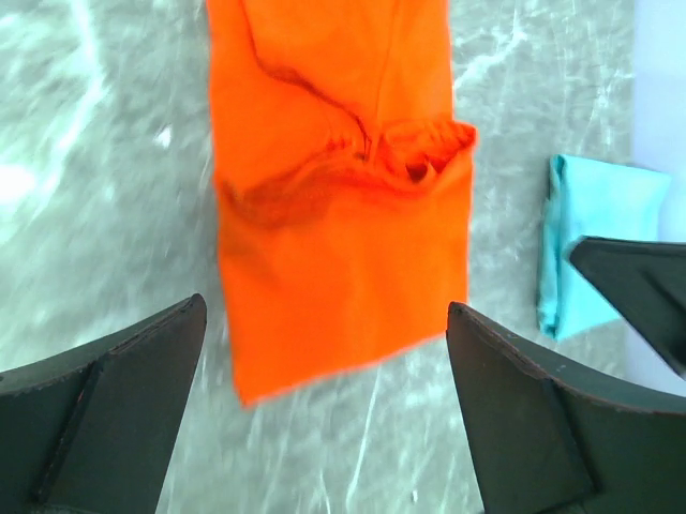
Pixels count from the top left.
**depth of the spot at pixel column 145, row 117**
The z-distance from the camera to the spot at pixel column 145, row 117 is 24.4 centimeters.

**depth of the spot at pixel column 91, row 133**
The z-distance from the camera to the spot at pixel column 91, row 133 is 23.1 centimeters.

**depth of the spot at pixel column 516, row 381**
The z-distance from the camera to the spot at pixel column 516, row 381 is 9.0 centimeters.

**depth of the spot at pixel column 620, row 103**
The z-distance from the camera to the spot at pixel column 620, row 103 is 53.9 centimeters.

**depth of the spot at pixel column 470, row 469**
The z-distance from the camera to the spot at pixel column 470, row 469 is 44.8 centimeters.

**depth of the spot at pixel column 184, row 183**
The z-distance from the camera to the spot at pixel column 184, row 183 is 26.0 centimeters.

